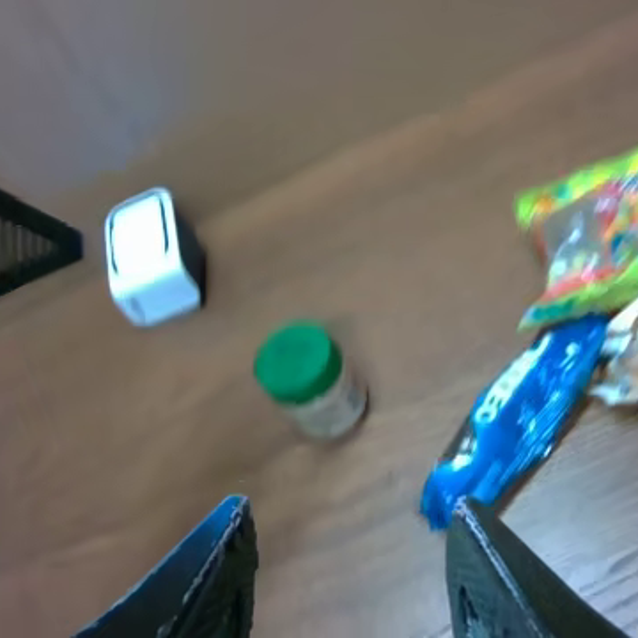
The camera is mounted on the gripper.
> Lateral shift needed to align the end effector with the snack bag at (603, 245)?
18.5 cm right
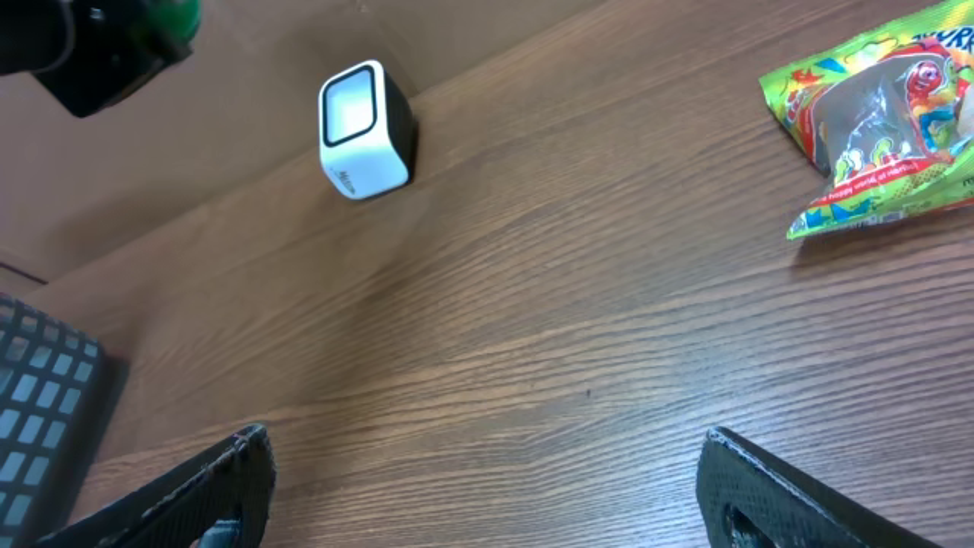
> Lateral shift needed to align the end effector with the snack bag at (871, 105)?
21.6 cm right
